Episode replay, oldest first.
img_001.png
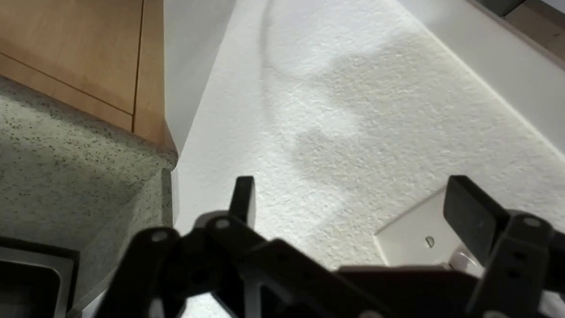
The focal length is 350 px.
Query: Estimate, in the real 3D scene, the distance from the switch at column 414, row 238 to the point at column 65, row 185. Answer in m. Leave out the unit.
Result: 0.513
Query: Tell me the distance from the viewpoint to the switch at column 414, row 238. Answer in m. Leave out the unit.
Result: 0.238
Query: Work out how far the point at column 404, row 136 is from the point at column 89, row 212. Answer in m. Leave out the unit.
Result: 0.532
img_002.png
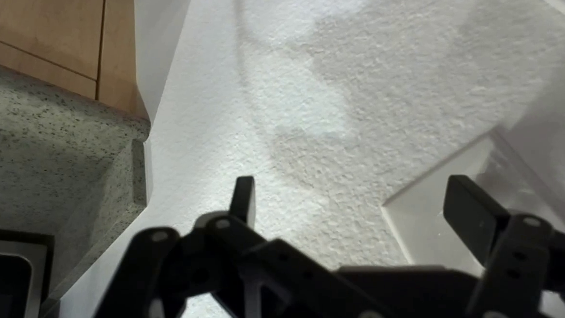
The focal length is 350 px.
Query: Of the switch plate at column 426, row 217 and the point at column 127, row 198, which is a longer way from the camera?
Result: point at column 127, row 198
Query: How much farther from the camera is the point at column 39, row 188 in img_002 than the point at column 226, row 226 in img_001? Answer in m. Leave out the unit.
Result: 0.397
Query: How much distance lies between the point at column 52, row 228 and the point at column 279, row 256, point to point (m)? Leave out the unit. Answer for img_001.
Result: 0.637
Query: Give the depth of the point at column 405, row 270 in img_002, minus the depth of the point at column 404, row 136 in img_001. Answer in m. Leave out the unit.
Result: -0.181
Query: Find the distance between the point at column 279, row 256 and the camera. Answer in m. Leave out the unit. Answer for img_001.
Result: 0.092
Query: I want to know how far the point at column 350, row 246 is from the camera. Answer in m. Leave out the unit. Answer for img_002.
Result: 0.206
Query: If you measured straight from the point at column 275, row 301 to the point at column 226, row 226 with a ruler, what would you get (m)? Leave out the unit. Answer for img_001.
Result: 0.028
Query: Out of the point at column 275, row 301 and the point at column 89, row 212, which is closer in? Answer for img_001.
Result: point at column 275, row 301
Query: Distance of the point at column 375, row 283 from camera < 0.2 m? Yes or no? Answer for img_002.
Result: yes
